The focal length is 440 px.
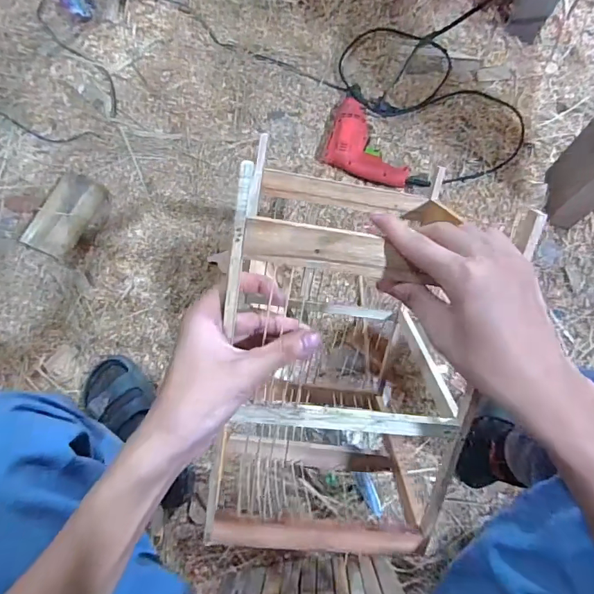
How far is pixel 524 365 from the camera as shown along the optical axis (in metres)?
0.253

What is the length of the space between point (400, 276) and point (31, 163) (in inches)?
35.50

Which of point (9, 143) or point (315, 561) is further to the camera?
point (9, 143)

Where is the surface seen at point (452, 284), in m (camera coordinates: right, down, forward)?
(0.095, -0.008, 0.263)

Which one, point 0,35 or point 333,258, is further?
point 0,35

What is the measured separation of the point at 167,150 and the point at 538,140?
78.9cm

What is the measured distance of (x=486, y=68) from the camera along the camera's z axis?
0.900m

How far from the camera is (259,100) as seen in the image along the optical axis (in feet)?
3.068

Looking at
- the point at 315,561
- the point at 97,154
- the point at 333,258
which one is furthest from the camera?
the point at 97,154

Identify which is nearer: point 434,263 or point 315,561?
point 434,263

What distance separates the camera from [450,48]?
2.990ft

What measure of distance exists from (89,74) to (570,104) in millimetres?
1074

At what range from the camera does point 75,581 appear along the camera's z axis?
0.931 ft

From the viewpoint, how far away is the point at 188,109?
37.18 inches

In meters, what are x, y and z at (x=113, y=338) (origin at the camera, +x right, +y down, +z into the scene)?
(-0.338, 0.073, 0.842)

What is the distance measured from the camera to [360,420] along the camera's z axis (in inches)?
14.65

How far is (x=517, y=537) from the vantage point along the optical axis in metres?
0.376

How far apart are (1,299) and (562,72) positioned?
50.11 inches

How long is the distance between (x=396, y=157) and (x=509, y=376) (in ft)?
2.336

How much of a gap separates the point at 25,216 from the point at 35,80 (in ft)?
1.054

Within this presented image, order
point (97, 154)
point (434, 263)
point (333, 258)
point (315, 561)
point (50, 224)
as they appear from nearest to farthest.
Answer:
point (434, 263) < point (333, 258) < point (315, 561) < point (50, 224) < point (97, 154)

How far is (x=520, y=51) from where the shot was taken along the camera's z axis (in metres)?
0.921

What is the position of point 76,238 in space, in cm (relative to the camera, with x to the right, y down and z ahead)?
(-41.9, -11.7, 85.3)
